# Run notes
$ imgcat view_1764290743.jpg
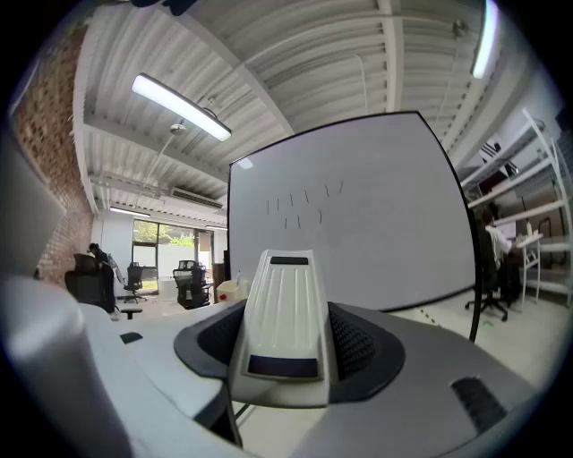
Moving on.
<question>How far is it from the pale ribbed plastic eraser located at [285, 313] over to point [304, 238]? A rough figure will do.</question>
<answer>0.49 metres.</answer>
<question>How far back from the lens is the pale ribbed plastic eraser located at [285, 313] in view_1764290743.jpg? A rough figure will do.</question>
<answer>0.07 metres.</answer>
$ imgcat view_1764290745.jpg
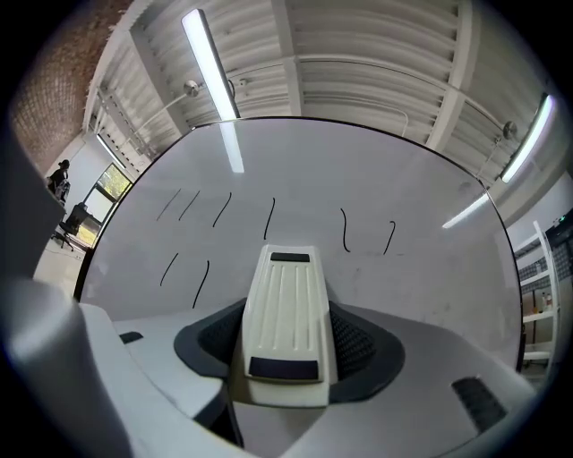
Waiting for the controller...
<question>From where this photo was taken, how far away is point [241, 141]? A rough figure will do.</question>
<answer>0.29 metres.</answer>
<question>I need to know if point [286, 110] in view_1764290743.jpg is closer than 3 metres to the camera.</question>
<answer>Yes.</answer>
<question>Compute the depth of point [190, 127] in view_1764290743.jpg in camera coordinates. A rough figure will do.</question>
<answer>1.42 metres.</answer>
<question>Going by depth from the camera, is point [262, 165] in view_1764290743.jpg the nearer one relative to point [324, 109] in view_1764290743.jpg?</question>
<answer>Yes.</answer>
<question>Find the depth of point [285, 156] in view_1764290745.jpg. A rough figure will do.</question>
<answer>0.24 metres.</answer>
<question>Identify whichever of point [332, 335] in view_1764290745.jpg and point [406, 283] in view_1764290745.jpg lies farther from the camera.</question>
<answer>Point [406, 283] in view_1764290745.jpg.</answer>
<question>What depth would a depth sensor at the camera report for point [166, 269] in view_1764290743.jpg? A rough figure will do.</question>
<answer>3.02 metres.</answer>
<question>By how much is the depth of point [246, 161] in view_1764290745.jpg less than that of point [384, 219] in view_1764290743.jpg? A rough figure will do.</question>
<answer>0.21 metres.</answer>
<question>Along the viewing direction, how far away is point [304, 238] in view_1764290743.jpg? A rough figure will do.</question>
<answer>0.55 metres.</answer>
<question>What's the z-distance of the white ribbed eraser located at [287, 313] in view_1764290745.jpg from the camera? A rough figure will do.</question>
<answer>0.07 metres.</answer>
